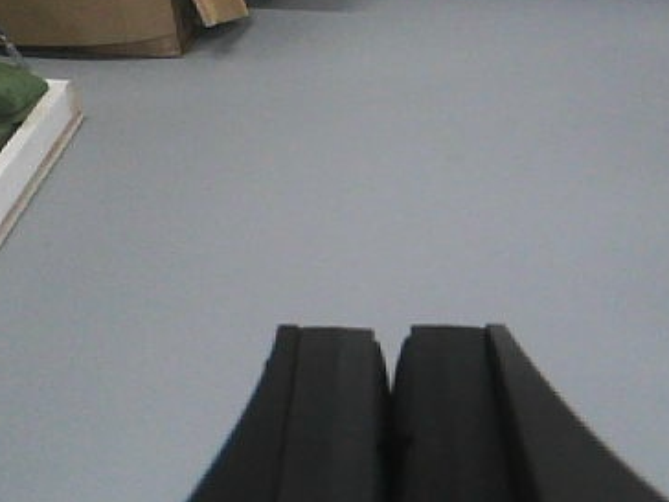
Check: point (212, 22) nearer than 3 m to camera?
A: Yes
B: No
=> A
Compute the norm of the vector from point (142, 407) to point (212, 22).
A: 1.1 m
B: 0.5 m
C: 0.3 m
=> A
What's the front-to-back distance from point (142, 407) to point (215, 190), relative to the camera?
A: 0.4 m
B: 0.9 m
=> A
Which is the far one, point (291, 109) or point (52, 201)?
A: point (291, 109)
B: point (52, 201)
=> A
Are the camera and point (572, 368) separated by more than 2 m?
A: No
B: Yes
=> A
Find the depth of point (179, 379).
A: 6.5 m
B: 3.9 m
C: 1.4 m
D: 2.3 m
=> C
